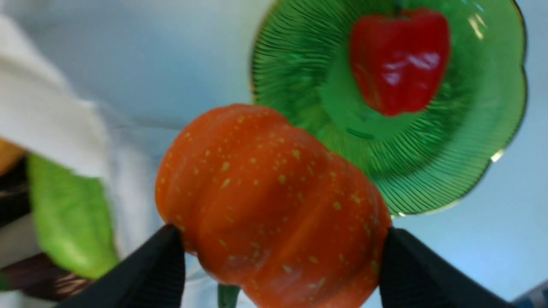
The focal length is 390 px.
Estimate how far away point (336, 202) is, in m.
0.104
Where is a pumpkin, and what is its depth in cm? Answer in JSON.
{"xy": [276, 210], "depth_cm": 9.9}
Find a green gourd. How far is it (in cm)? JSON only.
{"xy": [71, 212], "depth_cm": 23.0}
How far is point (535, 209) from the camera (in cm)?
40.8
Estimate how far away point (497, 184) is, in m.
0.397
